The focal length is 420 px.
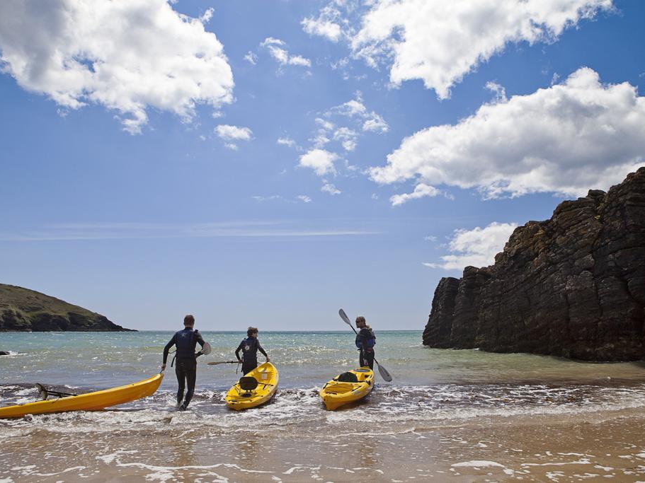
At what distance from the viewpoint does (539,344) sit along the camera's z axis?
1057 inches

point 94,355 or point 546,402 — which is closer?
point 546,402

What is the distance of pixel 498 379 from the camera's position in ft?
52.5

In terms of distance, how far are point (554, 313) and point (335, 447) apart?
23.4 metres

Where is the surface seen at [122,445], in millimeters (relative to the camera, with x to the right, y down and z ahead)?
(-3316, 3390, 6999)

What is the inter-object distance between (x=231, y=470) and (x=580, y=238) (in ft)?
84.3

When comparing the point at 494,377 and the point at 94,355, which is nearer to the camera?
the point at 494,377

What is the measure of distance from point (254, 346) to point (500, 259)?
2683 cm

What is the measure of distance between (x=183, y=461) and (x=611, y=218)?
1011 inches

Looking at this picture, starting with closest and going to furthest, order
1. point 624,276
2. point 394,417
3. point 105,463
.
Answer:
point 105,463 → point 394,417 → point 624,276

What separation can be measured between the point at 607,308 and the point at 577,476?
20.9 m

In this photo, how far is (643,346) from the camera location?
20585 millimetres

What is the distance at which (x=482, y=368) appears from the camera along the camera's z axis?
20.1 m

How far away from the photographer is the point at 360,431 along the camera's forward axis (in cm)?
802

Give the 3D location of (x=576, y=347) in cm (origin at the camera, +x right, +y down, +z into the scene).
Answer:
(1432, 599, 2358)

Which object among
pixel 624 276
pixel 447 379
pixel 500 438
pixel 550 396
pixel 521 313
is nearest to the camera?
pixel 500 438

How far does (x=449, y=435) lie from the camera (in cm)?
758

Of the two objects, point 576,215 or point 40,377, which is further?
point 576,215

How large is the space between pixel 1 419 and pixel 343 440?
24.3 feet

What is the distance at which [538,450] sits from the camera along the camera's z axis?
6479mm

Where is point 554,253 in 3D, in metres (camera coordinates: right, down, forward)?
(14.75, 0.78, 26.68)

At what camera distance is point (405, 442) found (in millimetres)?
7087

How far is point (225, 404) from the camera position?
37.3ft
